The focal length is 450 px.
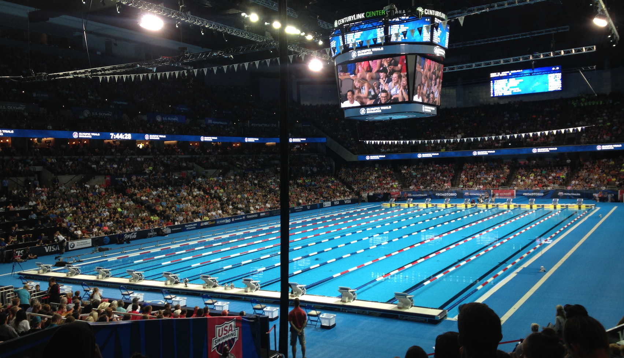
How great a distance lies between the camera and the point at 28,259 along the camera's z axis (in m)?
19.6

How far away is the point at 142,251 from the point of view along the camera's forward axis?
21.0 metres

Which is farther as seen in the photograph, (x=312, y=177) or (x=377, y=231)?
(x=312, y=177)

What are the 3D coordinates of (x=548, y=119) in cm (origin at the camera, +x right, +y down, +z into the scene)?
(2203, -552, 4188)

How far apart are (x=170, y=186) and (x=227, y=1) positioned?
16.0 m

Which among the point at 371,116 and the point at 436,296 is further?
the point at 371,116

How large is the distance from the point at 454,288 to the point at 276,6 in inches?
567

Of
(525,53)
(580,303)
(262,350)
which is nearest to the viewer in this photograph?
(262,350)

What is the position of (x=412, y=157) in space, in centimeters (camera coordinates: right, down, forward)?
(1019, -220, 4531)

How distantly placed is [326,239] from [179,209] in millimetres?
11092

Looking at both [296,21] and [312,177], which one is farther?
[312,177]

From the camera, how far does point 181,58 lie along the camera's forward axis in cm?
2147

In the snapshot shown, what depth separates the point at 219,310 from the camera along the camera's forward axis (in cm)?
1101

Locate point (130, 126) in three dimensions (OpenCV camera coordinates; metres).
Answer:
(-12.82, -3.73, 31.62)

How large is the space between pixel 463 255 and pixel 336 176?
29.0 m

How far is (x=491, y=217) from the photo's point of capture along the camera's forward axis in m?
28.7

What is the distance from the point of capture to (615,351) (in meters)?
3.45

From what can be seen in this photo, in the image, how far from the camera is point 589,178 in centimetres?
3684

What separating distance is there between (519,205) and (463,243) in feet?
51.4

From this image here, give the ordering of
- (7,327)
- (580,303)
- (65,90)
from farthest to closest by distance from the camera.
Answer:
1. (65,90)
2. (580,303)
3. (7,327)

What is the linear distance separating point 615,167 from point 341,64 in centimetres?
2753

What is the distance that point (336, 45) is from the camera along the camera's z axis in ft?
73.7

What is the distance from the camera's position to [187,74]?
3869cm
